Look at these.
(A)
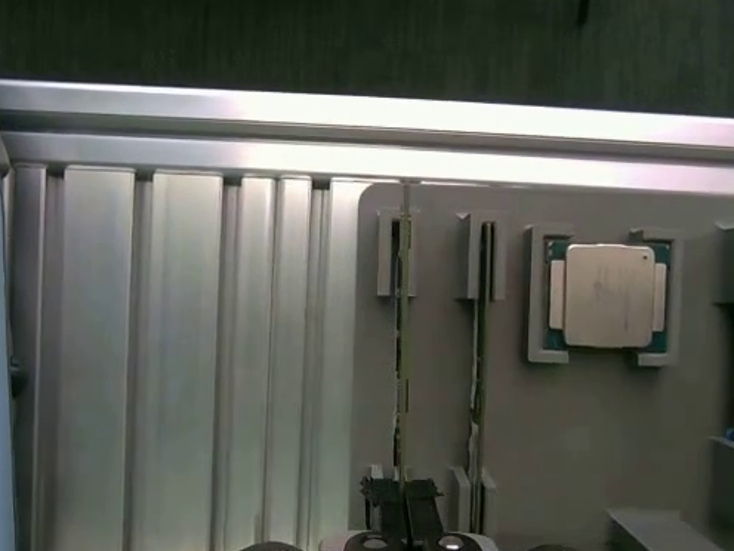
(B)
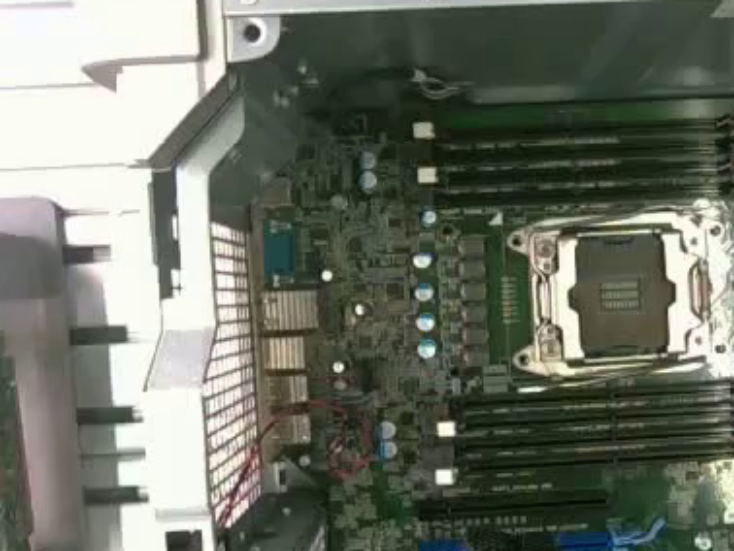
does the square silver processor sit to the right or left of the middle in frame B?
right
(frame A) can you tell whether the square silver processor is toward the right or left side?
right
